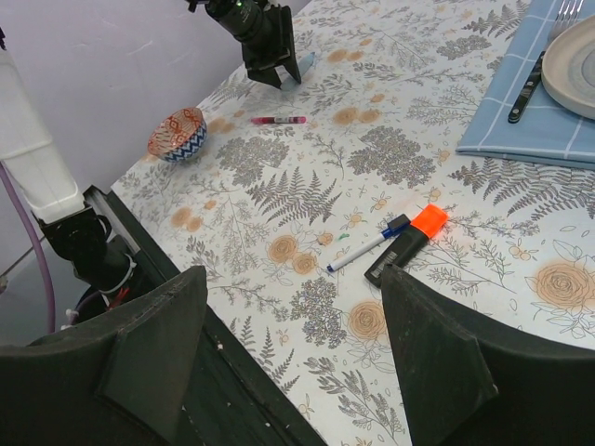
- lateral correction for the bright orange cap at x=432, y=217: Right: 14.1 centimeters.
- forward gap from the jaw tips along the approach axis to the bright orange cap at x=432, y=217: 17.0 centimeters.
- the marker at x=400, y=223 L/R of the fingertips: Right.
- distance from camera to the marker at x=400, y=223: 39.4 centimeters.
